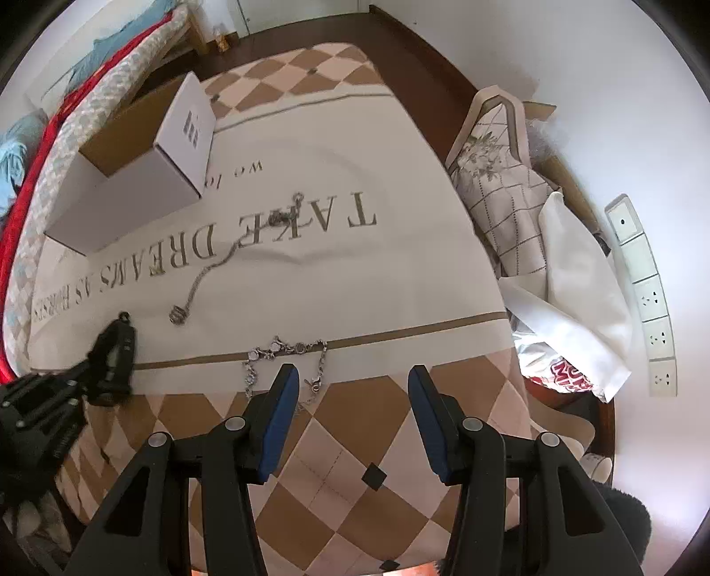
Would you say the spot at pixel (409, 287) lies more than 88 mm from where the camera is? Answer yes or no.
Yes.
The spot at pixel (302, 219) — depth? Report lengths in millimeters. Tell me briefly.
180 mm from the camera.
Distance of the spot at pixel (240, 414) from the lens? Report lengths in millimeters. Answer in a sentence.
I'd say 152 mm.
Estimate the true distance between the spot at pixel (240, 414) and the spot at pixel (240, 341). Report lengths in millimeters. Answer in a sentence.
They're about 47 mm apart.
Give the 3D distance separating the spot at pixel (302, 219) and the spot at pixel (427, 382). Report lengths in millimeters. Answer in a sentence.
The distance is about 136 mm.
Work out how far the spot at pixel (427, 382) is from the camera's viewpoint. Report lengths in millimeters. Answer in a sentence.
I'd say 96 mm.
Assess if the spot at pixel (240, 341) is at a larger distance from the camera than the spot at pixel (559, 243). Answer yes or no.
No.
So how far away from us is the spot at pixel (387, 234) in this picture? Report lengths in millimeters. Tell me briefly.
About 174 mm from the camera.
